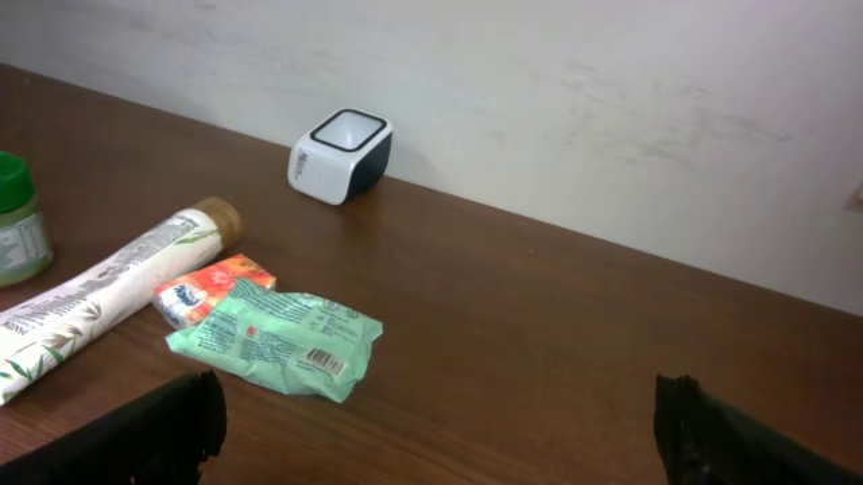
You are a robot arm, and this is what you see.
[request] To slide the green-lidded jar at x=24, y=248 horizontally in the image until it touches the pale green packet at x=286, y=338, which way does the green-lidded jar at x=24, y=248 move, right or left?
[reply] right
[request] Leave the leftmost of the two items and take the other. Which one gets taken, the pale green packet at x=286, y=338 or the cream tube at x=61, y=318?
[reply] the pale green packet
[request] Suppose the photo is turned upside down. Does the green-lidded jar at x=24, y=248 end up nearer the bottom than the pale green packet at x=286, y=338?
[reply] yes
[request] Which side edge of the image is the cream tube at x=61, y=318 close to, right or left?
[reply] left
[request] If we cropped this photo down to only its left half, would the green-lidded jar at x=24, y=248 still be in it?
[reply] yes
